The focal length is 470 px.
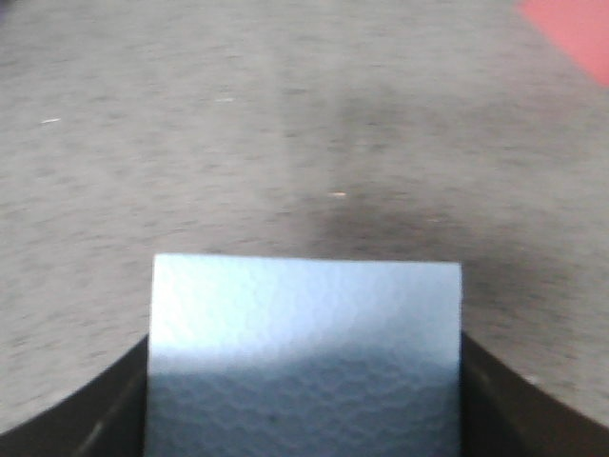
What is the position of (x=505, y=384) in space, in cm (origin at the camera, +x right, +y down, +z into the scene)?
(3.5, 2.9, 8.1)

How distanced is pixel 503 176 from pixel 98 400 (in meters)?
0.214

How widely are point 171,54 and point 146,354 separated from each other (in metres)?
0.194

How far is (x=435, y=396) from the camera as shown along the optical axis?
0.287 ft

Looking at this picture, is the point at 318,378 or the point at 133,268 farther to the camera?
the point at 133,268

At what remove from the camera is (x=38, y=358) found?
0.221 m

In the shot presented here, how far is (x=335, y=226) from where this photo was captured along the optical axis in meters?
0.232

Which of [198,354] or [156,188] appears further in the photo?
[156,188]

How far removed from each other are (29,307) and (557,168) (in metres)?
0.266

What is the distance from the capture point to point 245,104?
0.242 meters

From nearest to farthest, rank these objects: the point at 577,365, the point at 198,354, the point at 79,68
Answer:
the point at 198,354 → the point at 577,365 → the point at 79,68

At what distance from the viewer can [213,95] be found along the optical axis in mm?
242

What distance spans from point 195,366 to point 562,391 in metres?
0.200

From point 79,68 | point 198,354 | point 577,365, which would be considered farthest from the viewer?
point 79,68

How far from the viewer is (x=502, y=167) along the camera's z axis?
237 millimetres

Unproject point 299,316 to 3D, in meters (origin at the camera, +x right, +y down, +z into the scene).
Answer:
(0.000, 0.019, 0.089)

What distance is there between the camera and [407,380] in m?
0.088

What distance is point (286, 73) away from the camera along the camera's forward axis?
24.4 centimetres

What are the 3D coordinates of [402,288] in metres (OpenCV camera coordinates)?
(0.019, 0.014, 0.091)

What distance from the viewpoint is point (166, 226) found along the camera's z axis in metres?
0.232

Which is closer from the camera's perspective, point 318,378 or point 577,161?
point 318,378

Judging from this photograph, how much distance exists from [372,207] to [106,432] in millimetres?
181

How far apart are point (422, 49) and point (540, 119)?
0.070 metres
